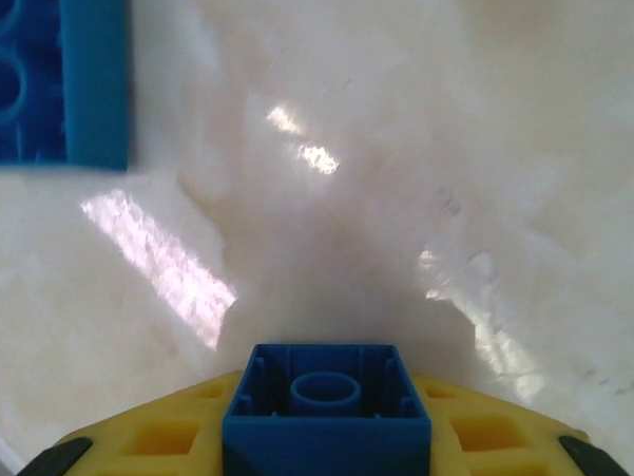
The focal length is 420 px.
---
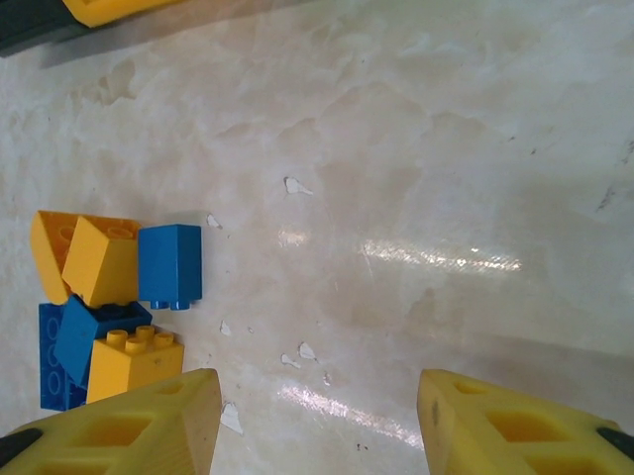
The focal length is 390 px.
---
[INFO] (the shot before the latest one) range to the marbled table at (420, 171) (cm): 9
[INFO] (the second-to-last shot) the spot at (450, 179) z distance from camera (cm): 9
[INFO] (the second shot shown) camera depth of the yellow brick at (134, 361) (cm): 18
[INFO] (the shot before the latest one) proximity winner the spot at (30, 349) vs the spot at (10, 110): spot at (10, 110)
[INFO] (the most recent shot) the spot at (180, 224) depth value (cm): 19
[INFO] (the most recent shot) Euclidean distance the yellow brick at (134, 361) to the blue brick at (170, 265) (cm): 5
